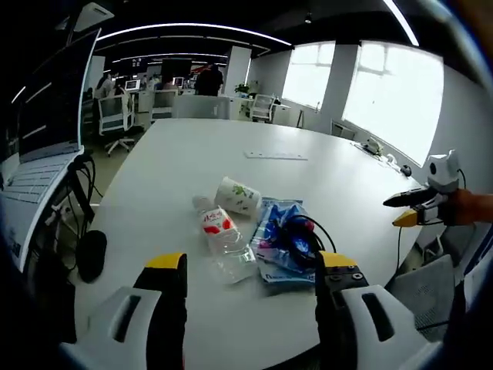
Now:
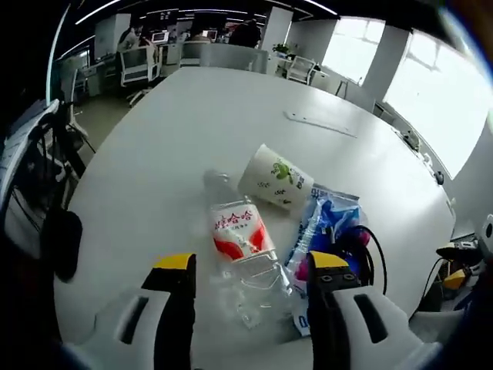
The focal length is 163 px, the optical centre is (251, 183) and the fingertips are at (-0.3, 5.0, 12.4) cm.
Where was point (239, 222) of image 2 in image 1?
[216, 217]
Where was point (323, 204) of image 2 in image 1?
[272, 208]
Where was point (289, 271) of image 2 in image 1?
[252, 245]
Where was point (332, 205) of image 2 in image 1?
[278, 207]
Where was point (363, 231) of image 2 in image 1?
[306, 220]
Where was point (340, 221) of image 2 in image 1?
[284, 215]
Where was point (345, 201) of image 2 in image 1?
[288, 203]
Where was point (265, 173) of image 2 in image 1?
[228, 193]
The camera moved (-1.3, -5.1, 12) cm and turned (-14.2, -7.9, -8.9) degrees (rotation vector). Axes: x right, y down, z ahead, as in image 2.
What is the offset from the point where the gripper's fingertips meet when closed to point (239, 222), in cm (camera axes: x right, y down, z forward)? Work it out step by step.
Match in image 1: (216, 217)
Lens distortion: small
Corrected for the turn = (216, 217) rotated by (14.2, 7.9, 8.9) degrees = (238, 172)
Shift in y = 172 - 222 = -50 px
Pixels from centre = 172 - 183 = -11 px
Depth = (focal length * move down - pixels from centre * move ahead) / shift = (163 * (-5.1) - (-11) * 12) / (-50) = (-831.3 - (-132)) / (-50) = -699.3 / (-50) = 14.0 cm
Right of the camera = (x - centre x) * depth / focal length = (239 - 251) * 14.0 / 163 = -1.0 cm
Down from the camera = (y - centre y) * depth / focal length = (222 - 183) * 14.0 / 163 = 3.3 cm
Offset = (right, down, depth) - fingertips = (-1.0, 3.3, 14.0) - (-0.3, 5.0, 12.4) = (-0.7, -1.7, 1.6) cm
If I closed now, would that point be between the fingertips? no
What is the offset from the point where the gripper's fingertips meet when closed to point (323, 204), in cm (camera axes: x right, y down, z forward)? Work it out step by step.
Match in image 1: (272, 208)
Lens distortion: small
Corrected for the turn = (272, 208) rotated by (14.2, 7.9, 8.9) degrees = (294, 172)
Shift in y = 172 - 204 = -32 px
Pixels from centre = 172 - 183 = -11 px
Depth = (focal length * move down - pixels from centre * move ahead) / shift = (163 * (-5.1) - (-11) * 12) / (-32) = (-831.3 - (-132)) / (-32) = -699.3 / (-32) = 21.9 cm
Right of the camera ~ 10.5 cm
Down from the camera ~ 3.0 cm
Offset = (right, down, depth) - fingertips = (10.5, 3.0, 21.9) - (-0.3, 5.0, 12.4) = (10.8, -2.0, 9.5) cm
If I closed now, would that point be between the fingertips? no
